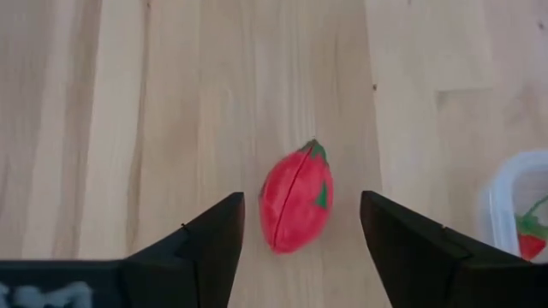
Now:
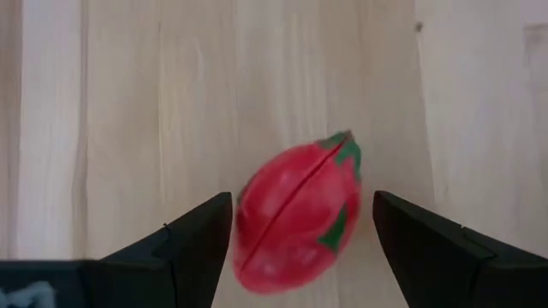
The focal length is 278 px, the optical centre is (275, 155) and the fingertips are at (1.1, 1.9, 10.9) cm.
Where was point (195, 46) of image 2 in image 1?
[226, 86]
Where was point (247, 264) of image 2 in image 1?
[277, 233]
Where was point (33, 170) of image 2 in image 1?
[98, 170]
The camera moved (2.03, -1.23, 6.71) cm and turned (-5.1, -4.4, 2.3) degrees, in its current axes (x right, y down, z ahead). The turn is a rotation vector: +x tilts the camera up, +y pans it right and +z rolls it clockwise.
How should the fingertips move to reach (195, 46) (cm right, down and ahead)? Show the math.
Same point in image 1: (226, 86)
Lens distortion: small
Without the rotation = (226, 86) rotated by (5.1, 4.4, -2.3) degrees = (244, 62)
Shift in x = 244 - 195 = 49 px
Pixels from centre = 244 - 275 = -31 px
Depth = (focal length · move right - pixels from centre · move ahead) / shift = (278 · 2.03 - (-31) · 6.71) / 49 = (564.34 - (-208.01)) / 49 = 772.35 / 49 = 15.8 cm
Right of the camera = (x - centre x) · depth / focal length = (195 - 275) · 15.8 / 278 = -4.5 cm
Down from the camera = (y - centre y) · depth / focal length = (46 - 155) · 15.8 / 278 = -6.2 cm
From the fingertips = (right, down, depth) - fingertips = (-4.5, -6.2, 15.8) - (1.1, 1.9, 10.9) = (-5.6, -8.1, 4.9) cm
Is that point where the fingertips would close? no
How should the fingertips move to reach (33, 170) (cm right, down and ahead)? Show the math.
Same point in image 1: (98, 170)
Lens distortion: small
Without the rotation = (98, 170) rotated by (5.1, 4.4, -2.3) degrees = (127, 151)
Shift in x = 127 - 33 = 94 px
Pixels from centre = 127 - 275 = -148 px
Depth = (focal length · move right - pixels from centre · move ahead) / shift = (278 · 2.03 - (-148) · 6.71) / 94 = (564.34 - (-993.08)) / 94 = 1557.42 / 94 = 16.6 cm
Right of the camera = (x - centre x) · depth / focal length = (33 - 275) · 16.6 / 278 = -14.5 cm
Down from the camera = (y - centre y) · depth / focal length = (170 - 155) · 16.6 / 278 = 0.9 cm
From the fingertips = (right, down, depth) - fingertips = (-14.5, 0.9, 16.6) - (1.1, 1.9, 10.9) = (-15.6, -1.0, 5.7) cm
Is that point where the fingertips would close? no
